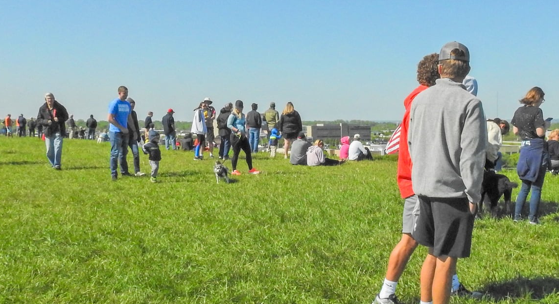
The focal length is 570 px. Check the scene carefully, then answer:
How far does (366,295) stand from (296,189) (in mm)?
5810

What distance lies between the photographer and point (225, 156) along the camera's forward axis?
15588 mm

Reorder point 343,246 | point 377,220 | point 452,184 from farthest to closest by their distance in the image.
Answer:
1. point 377,220
2. point 343,246
3. point 452,184

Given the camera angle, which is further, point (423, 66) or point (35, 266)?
point (35, 266)

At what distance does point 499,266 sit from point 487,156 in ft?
3.56

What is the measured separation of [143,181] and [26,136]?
33416mm

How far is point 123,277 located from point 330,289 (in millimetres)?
1798

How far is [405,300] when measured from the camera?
4.41 m

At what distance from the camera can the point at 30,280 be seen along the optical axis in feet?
16.4

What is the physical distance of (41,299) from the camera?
4.54 m

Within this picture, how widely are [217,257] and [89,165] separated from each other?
11310mm

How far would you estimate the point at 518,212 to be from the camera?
7450 mm

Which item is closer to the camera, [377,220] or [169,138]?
[377,220]

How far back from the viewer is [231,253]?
5861mm

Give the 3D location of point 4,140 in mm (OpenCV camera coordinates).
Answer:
(-13630, -553, 29069)

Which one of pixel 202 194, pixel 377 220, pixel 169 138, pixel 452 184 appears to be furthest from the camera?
pixel 169 138

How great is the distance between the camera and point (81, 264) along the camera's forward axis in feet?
18.2

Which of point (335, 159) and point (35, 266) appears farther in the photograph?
point (335, 159)

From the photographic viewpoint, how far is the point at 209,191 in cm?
1008

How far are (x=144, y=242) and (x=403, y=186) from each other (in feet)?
11.0

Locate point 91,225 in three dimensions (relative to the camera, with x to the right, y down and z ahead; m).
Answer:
(-2.31, 0.91, 7.18)

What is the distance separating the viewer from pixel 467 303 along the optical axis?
4250mm

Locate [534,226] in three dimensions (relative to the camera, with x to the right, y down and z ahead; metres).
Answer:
(3.20, 0.94, 7.03)
